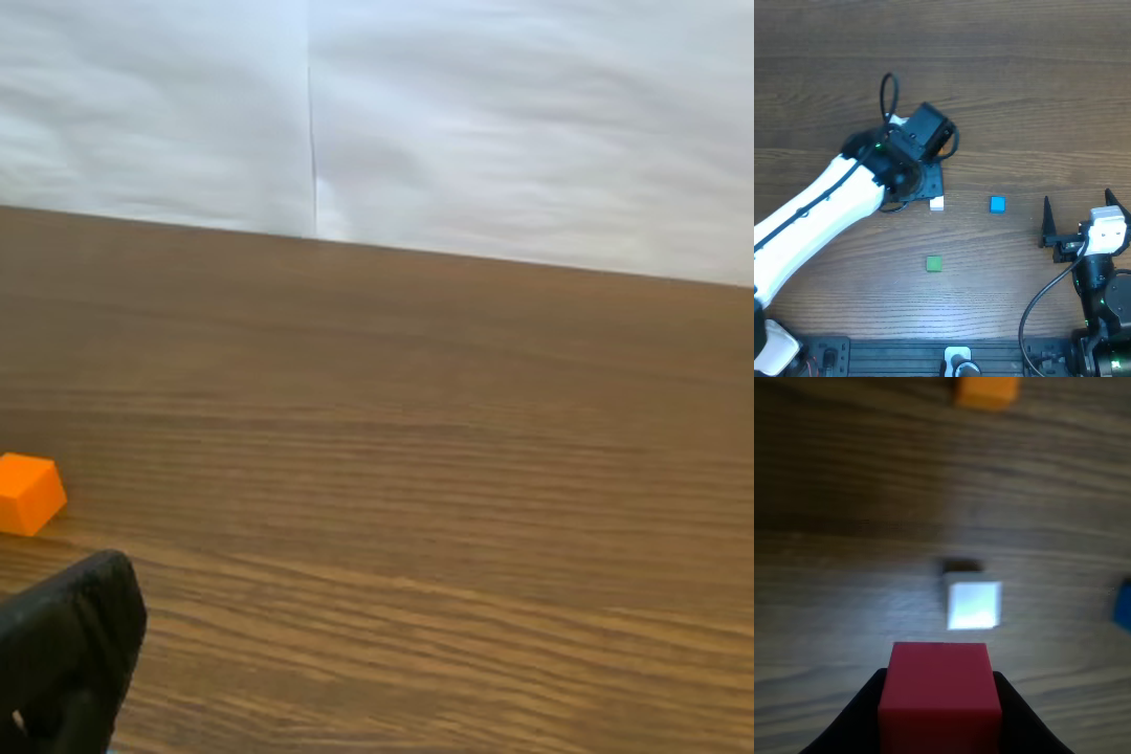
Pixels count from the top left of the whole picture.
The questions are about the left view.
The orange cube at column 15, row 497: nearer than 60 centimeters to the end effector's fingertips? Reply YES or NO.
YES.
